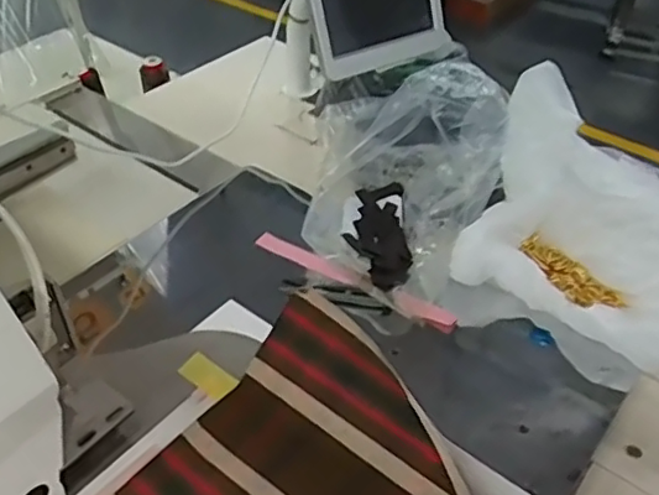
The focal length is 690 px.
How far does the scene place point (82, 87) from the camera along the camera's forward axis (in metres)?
0.92

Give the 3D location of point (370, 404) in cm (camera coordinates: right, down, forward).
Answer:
(3.0, 11.6, 51.1)

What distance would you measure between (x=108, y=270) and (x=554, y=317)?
1.07 meters

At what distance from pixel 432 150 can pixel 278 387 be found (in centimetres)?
30.4

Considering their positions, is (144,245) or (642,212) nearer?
(642,212)

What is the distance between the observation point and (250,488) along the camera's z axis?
0.49 meters

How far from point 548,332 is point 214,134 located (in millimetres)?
471

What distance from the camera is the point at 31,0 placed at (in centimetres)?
102.0

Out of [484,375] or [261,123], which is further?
[261,123]

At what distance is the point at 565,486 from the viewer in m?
0.49

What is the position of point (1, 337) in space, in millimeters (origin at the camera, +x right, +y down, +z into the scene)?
(-139, 38, 298)

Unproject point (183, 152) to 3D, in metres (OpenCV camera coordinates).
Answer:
(-0.168, -0.109, 0.807)

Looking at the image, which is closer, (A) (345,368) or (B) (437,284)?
(A) (345,368)

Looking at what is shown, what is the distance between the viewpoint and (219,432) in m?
0.53

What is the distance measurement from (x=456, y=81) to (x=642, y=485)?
1.228 ft

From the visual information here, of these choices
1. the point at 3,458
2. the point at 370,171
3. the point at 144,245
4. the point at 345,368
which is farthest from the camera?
the point at 144,245

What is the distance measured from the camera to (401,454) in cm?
49.3

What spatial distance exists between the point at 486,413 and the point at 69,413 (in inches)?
12.42

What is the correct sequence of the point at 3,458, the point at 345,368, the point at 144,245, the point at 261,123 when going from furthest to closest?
the point at 144,245 > the point at 261,123 > the point at 345,368 > the point at 3,458

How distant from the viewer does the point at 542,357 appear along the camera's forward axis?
59.3 cm

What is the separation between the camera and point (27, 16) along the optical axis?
103.1 cm

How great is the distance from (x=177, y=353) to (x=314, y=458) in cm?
14.4

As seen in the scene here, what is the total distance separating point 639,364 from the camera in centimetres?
57.3
